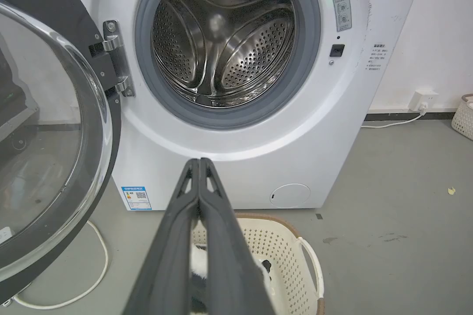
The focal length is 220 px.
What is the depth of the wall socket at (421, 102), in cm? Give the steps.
Actual size ≈ 10.9 cm
Edges: (417, 111), (429, 89)
Size in the image = sqrt((429 - 417)^2 + (111 - 89)^2) = 25 px
Depth = focal length * actual size / size in the image = 220 * 10.9 / 25 = 95.9 cm
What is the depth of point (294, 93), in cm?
44.4
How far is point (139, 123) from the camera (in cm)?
48.9
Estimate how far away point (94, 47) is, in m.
0.347
